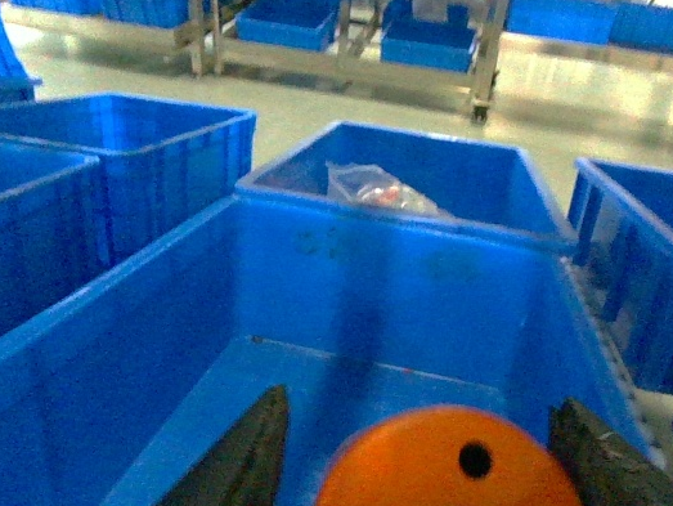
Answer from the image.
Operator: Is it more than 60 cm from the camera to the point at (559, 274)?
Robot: no
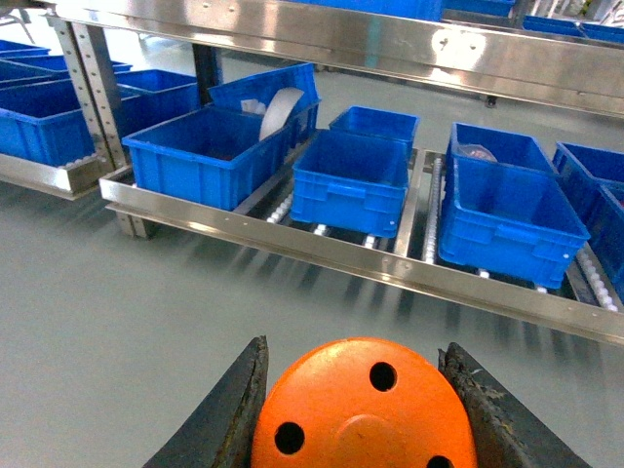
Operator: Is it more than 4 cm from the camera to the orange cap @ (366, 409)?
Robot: yes
